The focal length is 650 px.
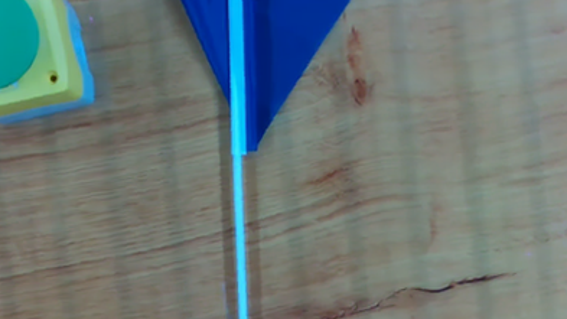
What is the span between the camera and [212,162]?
17.22 inches

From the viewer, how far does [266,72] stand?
0.437 metres

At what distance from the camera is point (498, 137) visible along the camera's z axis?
1.466ft

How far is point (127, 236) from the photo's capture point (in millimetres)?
433

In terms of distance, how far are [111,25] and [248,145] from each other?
0.404 ft

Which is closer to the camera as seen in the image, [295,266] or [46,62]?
[46,62]

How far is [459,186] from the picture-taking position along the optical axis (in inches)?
17.51

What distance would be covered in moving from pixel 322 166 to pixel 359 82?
2.39 inches

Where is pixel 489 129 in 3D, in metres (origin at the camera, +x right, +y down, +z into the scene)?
(0.135, -0.019, 0.447)

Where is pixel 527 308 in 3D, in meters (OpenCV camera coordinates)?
(0.160, 0.099, 0.445)

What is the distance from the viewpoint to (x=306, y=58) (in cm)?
43.9

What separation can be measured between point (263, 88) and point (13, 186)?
18.2cm

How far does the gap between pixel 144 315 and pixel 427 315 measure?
190 mm

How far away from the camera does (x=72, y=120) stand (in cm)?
43.4

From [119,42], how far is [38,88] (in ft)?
0.276

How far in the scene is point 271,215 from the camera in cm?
43.8

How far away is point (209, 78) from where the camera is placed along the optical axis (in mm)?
439

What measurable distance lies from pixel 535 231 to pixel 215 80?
23.4 centimetres

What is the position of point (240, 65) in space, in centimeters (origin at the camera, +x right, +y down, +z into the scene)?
(-2.9, -6.2, 43.2)

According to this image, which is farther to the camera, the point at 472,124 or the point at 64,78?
the point at 472,124
